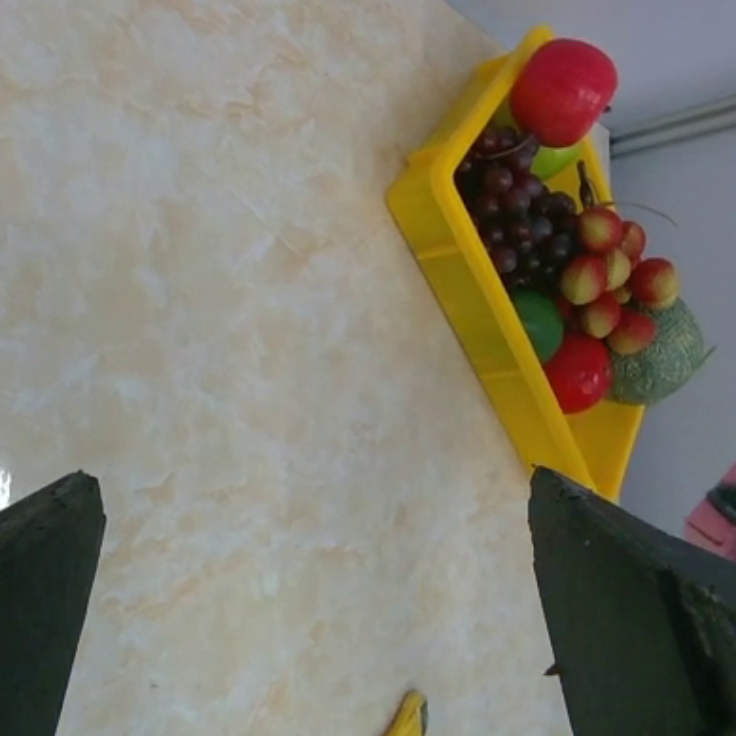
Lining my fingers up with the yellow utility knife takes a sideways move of 7.0 cm to the right.
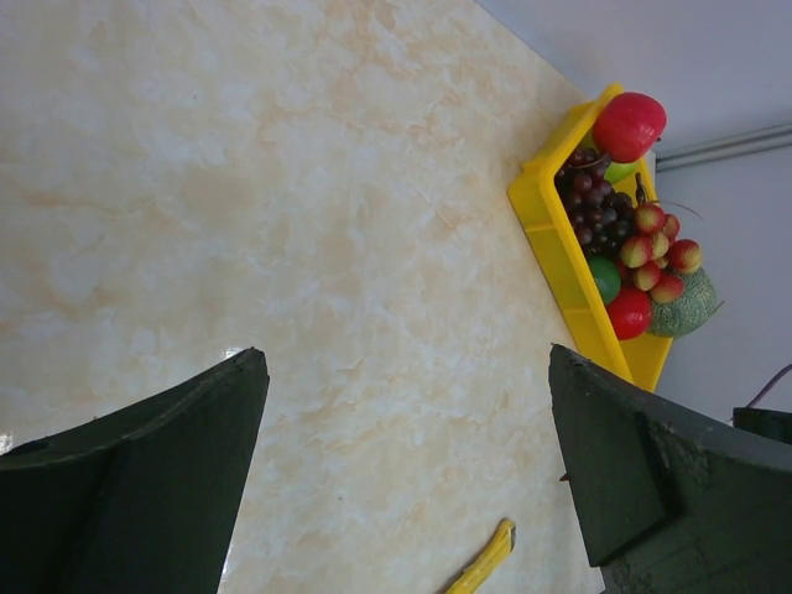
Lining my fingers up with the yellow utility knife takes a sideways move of 10.1 cm to the right.
